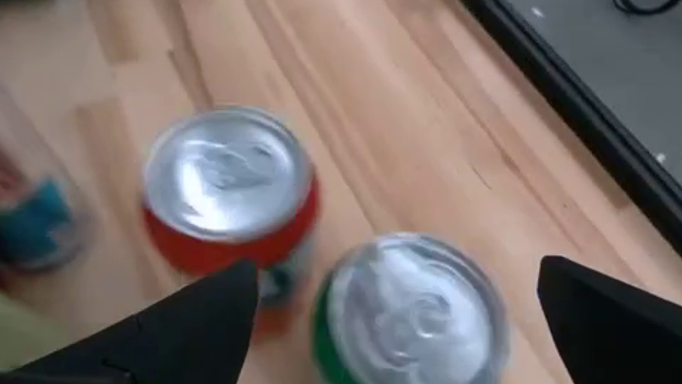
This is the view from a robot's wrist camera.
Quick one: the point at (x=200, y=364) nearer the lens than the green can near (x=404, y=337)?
Yes.
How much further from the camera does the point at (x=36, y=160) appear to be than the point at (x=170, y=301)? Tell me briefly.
Approximately 5.1 inches.
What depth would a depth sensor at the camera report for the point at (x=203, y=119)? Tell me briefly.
Roughly 6.6 inches.
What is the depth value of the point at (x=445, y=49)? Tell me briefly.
Somewhere near 14.8 inches.
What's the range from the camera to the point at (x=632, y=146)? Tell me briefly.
Approximately 12.7 inches.
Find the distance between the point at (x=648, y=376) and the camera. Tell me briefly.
Somewhere near 2.7 inches.
